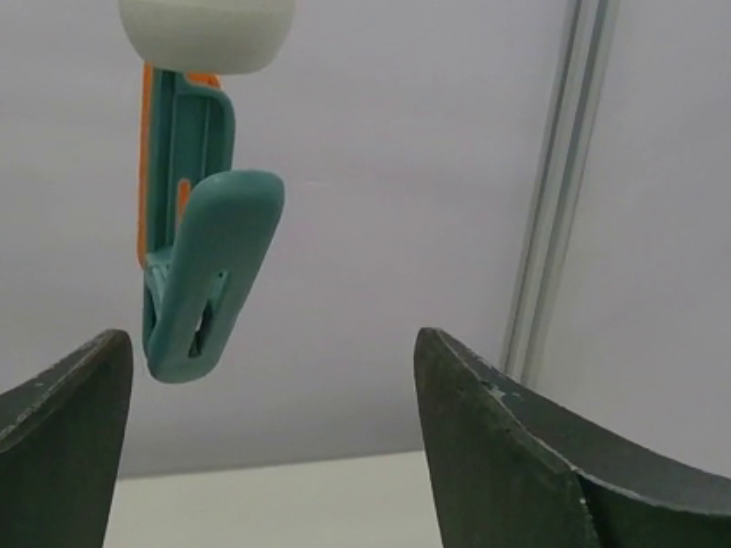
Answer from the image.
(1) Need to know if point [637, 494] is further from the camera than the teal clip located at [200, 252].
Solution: no
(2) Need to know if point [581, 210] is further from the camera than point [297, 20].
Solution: yes
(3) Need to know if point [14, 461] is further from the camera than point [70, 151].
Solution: no
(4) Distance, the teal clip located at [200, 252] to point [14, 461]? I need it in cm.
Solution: That's roughly 4.3 cm.
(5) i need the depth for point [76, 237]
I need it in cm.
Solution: About 55.6 cm.
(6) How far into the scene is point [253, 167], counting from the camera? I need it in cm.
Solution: Roughly 58.3 cm.
